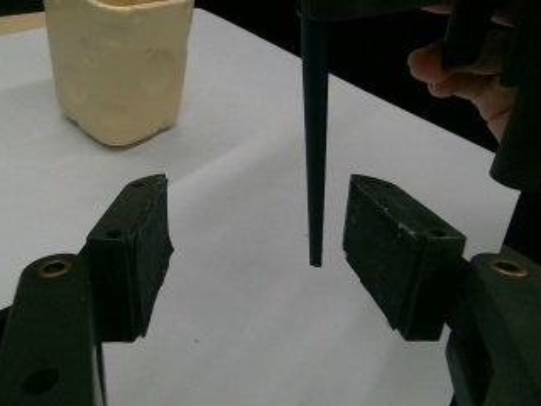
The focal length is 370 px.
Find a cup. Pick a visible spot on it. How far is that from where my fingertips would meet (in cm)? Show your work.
Where the fingertips would meet: pixel (264, 227), depth ~ 11.4 cm
Cup: pixel (117, 38), depth ~ 22.6 cm
Ahead = object depth - fingertip depth = 22.6 - 11.4 = 11.2 cm
Right of the fingertips ~ -8.1 cm
Down from the fingertips ~ -11.0 cm
Distance = sqrt(ahead**2 + right**2 + down**2) = sqrt(11.2**2 + (-8.1)**2 + (-11.0)**2) = 17.7 cm
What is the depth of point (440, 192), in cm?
34.2
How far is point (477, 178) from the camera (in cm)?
37.4
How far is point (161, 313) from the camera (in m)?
0.202
